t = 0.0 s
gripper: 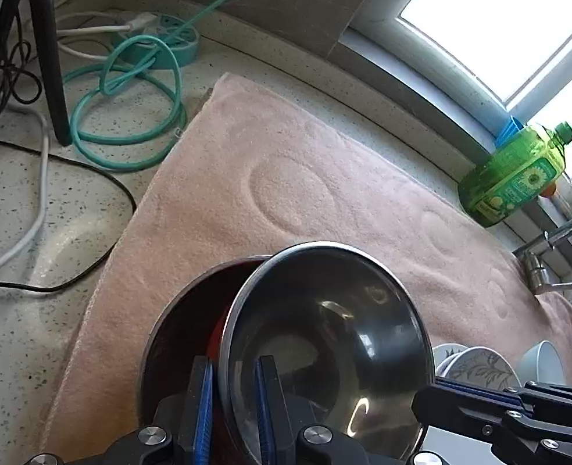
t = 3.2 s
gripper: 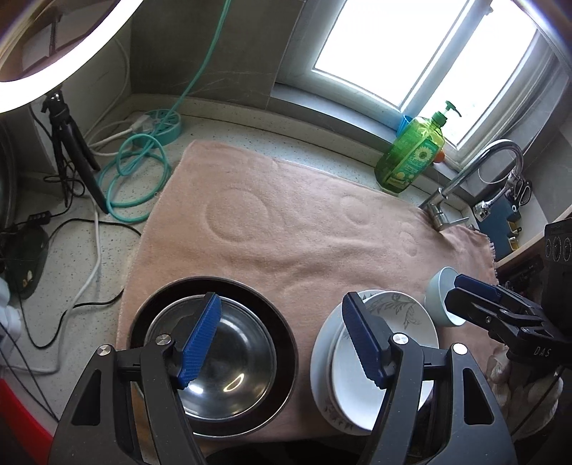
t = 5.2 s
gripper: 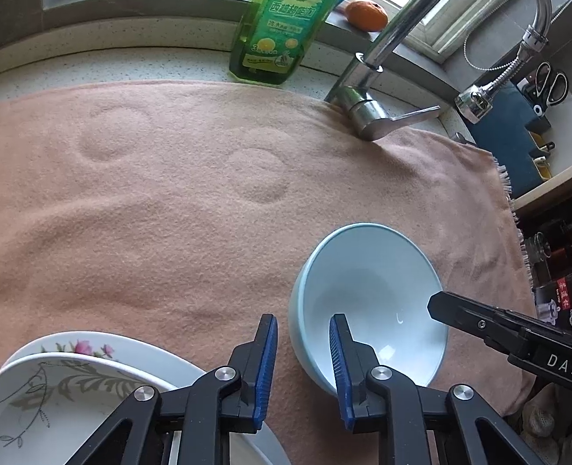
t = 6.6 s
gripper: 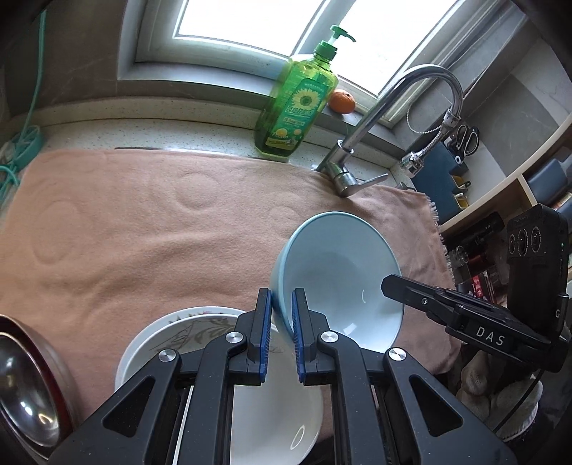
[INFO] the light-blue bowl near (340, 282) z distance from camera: 17.2 cm
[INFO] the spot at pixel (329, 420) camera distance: 20.4 cm
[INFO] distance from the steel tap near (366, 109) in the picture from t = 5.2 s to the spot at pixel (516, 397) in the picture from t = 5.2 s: 46.5 cm
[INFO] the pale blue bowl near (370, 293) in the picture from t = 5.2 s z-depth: 17.5 cm
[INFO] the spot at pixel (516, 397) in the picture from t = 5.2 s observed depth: 23.9 cm
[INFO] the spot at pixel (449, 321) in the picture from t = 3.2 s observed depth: 25.7 cm
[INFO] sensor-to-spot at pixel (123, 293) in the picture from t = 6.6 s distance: 18.1 cm
